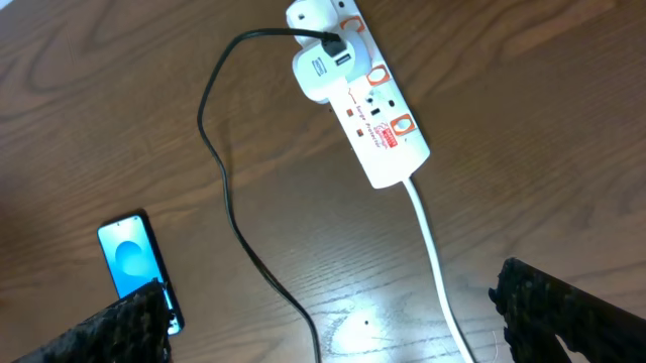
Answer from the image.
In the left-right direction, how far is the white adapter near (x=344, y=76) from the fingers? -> 20 mm right
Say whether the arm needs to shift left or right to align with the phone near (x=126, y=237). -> left
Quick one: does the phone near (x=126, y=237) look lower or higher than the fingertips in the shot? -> higher
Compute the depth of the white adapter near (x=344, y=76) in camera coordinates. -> approx. 286 mm
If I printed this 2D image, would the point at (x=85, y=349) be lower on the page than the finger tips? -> yes
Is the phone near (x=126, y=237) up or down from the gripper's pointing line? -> down
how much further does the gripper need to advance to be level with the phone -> approx. 265 mm
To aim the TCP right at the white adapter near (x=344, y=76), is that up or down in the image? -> up
